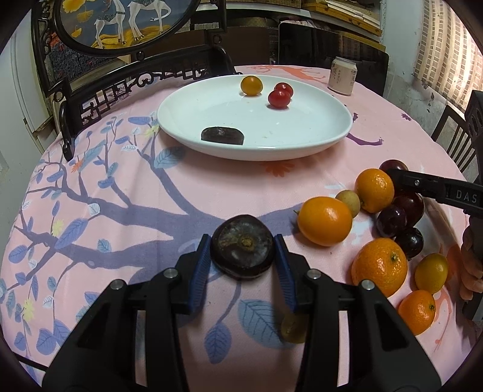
To slide the yellow fruit at (349, 197) horizontally in the image until it touches the dark fruit at (242, 242), which way does the yellow fruit at (349, 197) move, left or right?
a) left b) right
=> a) left
If the yellow fruit at (349, 197) stays put and the dark fruit at (242, 242) is nudged sideways toward it, is the dark fruit at (242, 242) nudged right or left?
a) left b) right
=> b) right
If this photo were printed on thin paper and viewed from the printed side, on which side would the white plate at (316, 120) be: right or left?
a) right b) left
=> a) right
